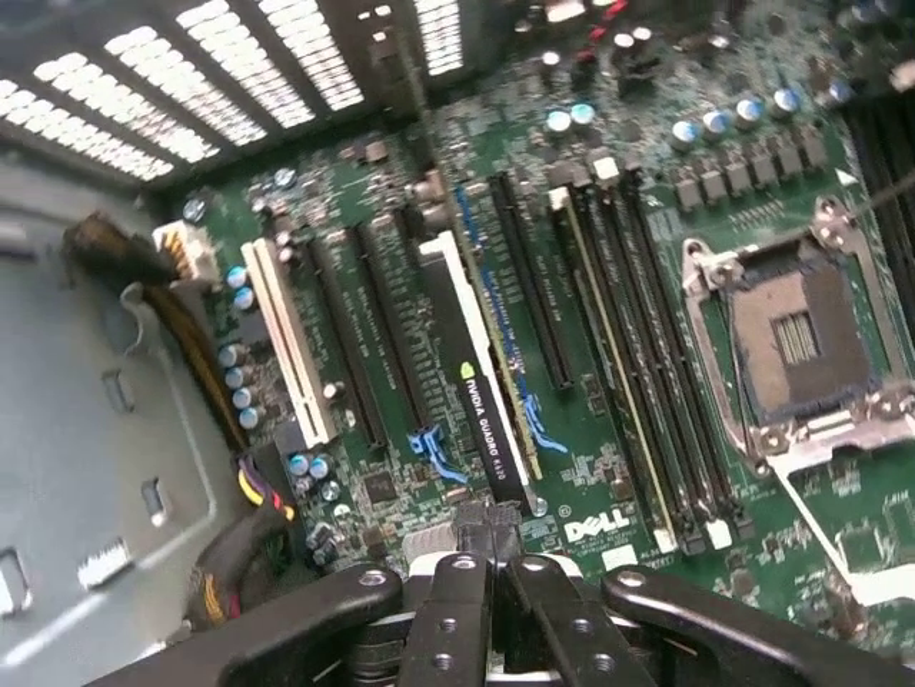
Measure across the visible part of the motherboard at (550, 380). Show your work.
Real size ≈ 27.5 cm
Edges: (252, 446), (904, 303)
Size in the image = √((904 − 252)² + (446 − 303)²) = 667 px
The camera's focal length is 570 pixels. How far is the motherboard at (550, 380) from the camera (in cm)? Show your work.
Depth = focal length × real size / size in the image = 570 × 27.5 / 667 = 23.5 cm
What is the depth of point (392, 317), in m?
0.232
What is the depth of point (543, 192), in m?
0.230
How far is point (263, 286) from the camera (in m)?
0.224
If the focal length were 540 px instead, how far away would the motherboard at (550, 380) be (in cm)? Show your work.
Depth = focal length × real size / size in the image = 540 × 27.5 / 667 = 22.3 cm
